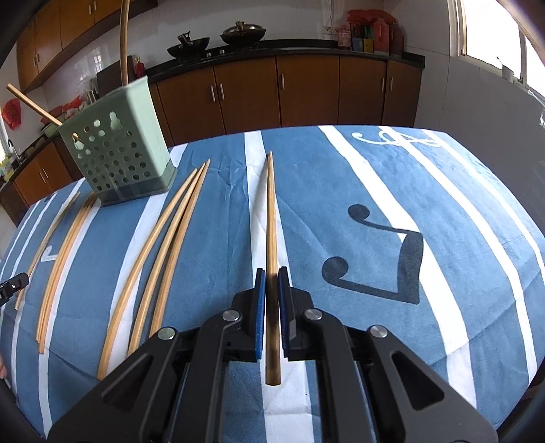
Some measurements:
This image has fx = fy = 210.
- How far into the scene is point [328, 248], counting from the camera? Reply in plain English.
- 6.6 in or so.
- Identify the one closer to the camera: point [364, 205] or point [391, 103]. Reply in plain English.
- It's point [364, 205].
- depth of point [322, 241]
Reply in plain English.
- 6.8 in from the camera.
